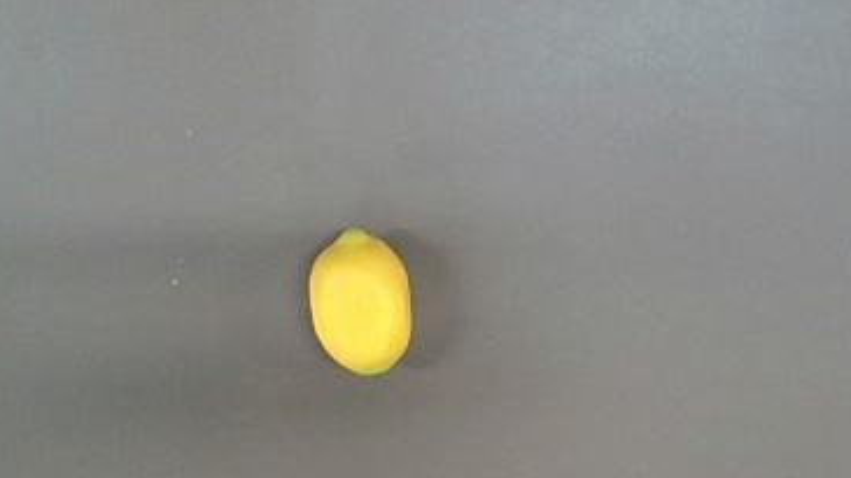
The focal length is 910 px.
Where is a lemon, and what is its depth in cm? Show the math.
Position in the image: (357, 278)
Edge pixels: (361, 232), (361, 374)
Span in the image = 374 - 232 = 142 px
True span ≈ 8.7 cm
Depth = focal length * true span / span in the image = 910 * 8.7 / 142 = 55.8 cm
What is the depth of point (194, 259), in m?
0.588
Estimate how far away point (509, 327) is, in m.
0.596
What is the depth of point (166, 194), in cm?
58.0
